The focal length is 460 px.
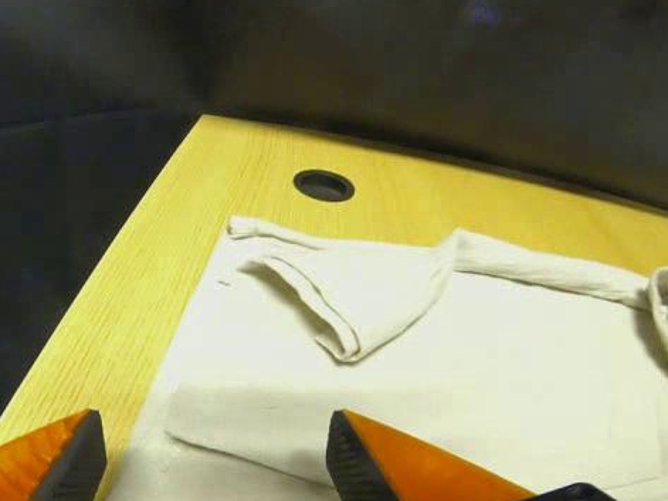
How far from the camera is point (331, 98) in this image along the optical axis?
0.44 metres

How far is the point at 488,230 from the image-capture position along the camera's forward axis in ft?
1.29

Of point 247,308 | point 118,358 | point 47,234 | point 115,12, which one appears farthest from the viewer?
point 47,234

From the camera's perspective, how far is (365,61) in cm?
41.0

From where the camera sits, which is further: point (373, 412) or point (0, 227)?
point (0, 227)

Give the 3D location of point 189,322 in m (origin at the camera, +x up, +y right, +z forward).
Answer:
(-0.046, -0.077, 0.235)

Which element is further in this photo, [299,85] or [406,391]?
[299,85]

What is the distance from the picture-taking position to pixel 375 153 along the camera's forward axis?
1.580 ft

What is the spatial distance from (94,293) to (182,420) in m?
0.11

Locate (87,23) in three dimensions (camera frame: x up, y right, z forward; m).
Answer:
(0.237, -0.212, 0.318)

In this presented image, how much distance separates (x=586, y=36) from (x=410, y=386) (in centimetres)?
42.4

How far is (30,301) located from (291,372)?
42.2 centimetres

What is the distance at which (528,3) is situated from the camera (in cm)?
35.4

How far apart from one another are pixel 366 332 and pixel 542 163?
38.5cm

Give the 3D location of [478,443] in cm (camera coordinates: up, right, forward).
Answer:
(-10.8, 7.8, 20.2)

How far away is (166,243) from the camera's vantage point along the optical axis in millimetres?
292

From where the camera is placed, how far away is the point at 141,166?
17.36 inches

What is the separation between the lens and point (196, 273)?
0.27m

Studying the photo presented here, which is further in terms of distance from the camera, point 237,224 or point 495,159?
point 495,159

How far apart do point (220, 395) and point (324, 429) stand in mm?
52

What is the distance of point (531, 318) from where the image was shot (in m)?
0.29

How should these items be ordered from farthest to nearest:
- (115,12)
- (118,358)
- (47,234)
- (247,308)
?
(47,234)
(115,12)
(247,308)
(118,358)

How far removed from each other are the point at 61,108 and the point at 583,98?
549mm
